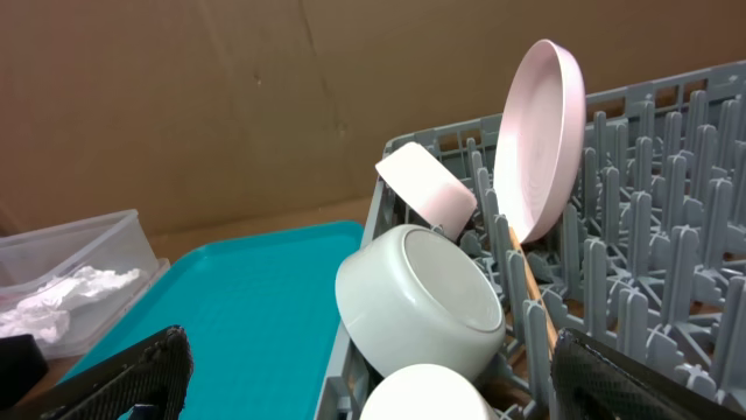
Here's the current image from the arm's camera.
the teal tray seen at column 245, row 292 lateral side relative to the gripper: left
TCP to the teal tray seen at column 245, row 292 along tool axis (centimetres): 31.9
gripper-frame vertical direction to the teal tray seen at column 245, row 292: down
